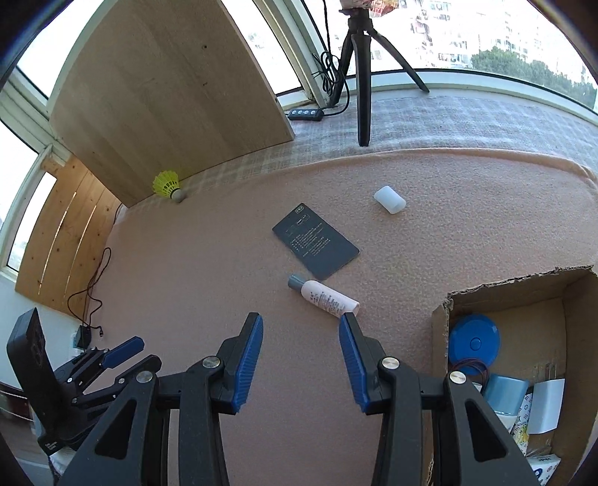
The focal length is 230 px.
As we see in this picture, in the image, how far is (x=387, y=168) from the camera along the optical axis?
0.803ft

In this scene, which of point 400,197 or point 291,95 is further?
point 291,95

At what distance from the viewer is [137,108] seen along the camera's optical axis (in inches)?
10.65

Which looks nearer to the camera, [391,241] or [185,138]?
[391,241]

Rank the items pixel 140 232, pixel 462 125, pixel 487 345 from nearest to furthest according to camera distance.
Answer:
pixel 487 345 < pixel 462 125 < pixel 140 232

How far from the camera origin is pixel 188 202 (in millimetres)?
381

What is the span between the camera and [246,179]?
1.091ft

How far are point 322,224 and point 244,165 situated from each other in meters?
0.202

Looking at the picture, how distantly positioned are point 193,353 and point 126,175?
1.547 feet

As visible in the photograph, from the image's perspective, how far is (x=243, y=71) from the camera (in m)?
0.232

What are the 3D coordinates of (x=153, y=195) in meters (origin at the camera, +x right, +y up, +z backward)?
(-0.368, 0.160, -0.478)

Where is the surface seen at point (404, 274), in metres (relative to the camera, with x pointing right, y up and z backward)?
(0.095, -0.014, -0.196)

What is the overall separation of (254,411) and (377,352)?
183mm

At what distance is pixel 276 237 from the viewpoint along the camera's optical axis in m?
0.269

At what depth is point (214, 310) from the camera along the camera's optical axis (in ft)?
0.869

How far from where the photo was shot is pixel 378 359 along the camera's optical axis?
0.079m

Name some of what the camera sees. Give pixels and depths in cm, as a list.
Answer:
- grey cap (296, 282): 22.0 cm
- open cardboard box (441, 318): 12.5 cm
- dark card (316, 247): 24.2 cm
- blue disc (473, 342): 13.1 cm
- yellow shuttlecock (168, 185): 38.4 cm
- white cylinder (390, 200): 21.7 cm
